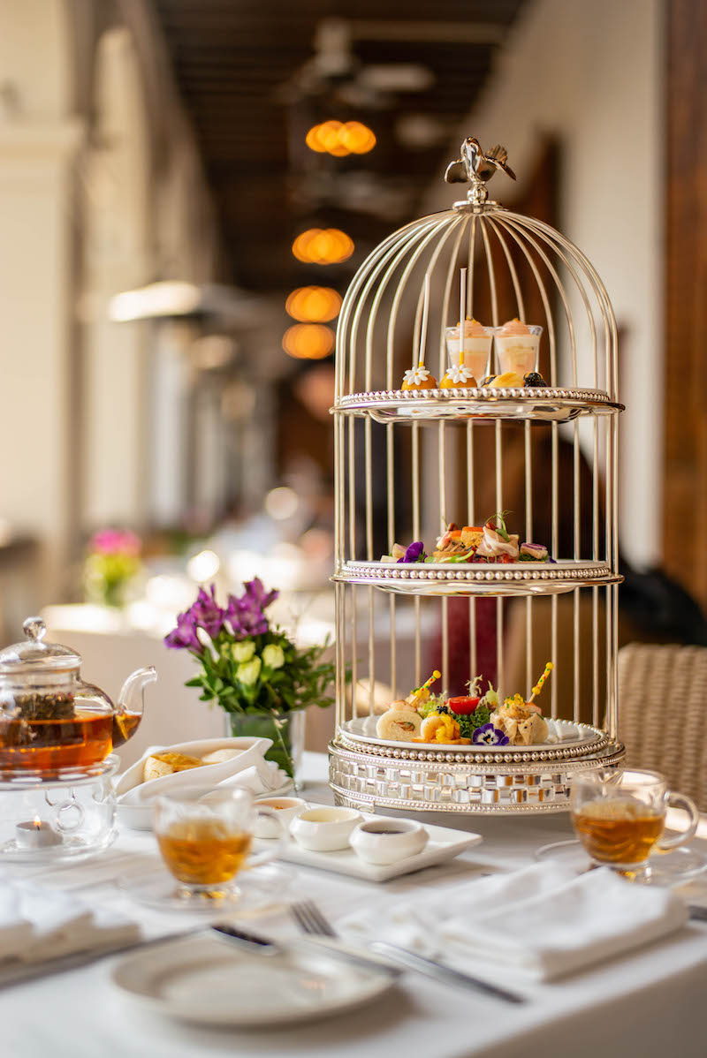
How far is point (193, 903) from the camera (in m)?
1.170
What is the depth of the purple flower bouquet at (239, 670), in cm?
172.9
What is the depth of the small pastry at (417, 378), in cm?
165.1
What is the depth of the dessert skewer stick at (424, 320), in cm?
178.6
